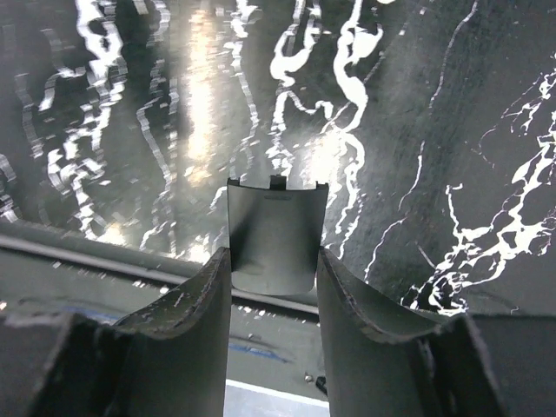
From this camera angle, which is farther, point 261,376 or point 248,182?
point 261,376

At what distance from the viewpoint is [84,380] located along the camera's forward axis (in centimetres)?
3.8

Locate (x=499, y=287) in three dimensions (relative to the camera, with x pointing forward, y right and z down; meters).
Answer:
(0.279, 0.181, 0.062)

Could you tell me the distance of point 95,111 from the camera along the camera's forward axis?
25.3 cm

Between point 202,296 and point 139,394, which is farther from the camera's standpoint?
point 202,296

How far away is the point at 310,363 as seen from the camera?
1.164 feet

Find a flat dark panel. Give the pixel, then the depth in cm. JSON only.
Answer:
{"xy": [276, 228], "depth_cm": 13.6}

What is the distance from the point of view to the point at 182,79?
0.760 feet

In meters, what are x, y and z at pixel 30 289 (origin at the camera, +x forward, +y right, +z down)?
(0.364, -0.272, 0.084)

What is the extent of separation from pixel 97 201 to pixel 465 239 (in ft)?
1.003

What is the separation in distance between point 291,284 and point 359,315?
3.13 inches

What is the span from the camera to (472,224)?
0.254m

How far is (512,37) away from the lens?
0.193 meters

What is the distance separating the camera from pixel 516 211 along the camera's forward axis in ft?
0.801

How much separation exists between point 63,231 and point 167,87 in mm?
185

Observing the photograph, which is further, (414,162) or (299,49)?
(414,162)

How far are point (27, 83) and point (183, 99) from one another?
121 millimetres

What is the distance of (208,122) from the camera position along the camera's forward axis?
9.63 inches
